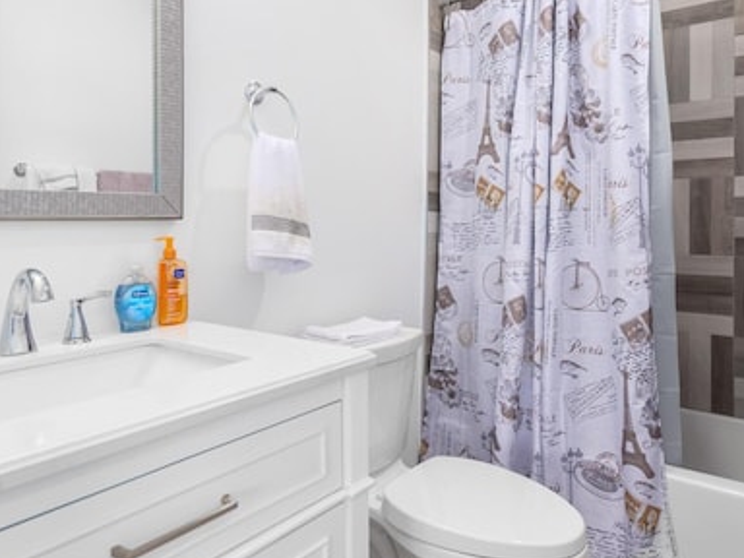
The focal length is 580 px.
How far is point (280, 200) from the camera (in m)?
1.417
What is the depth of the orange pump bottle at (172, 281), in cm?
127.1
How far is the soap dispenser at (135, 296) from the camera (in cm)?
120.3
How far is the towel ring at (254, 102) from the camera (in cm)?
149.0
